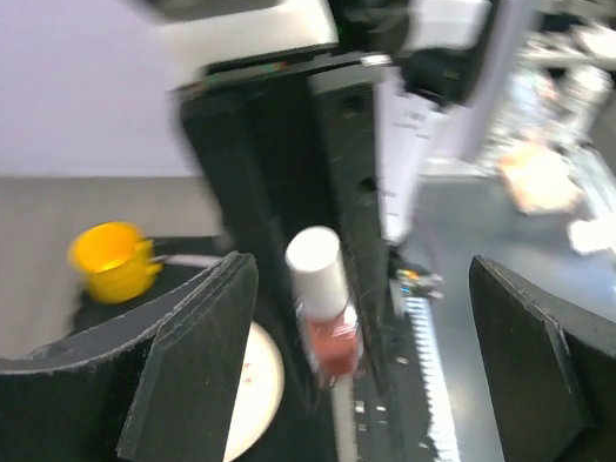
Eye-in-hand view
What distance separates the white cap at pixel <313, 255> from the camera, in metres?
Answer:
0.145 metres
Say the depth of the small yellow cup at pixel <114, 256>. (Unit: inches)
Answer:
26.2 inches
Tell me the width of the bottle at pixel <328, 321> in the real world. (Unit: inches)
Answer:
0.8 inches
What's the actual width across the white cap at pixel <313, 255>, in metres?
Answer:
0.017 metres
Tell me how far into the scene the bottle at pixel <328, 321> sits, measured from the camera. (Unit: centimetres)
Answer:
16.1 centimetres
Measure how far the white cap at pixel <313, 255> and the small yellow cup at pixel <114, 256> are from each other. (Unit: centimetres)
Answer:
63.3 centimetres
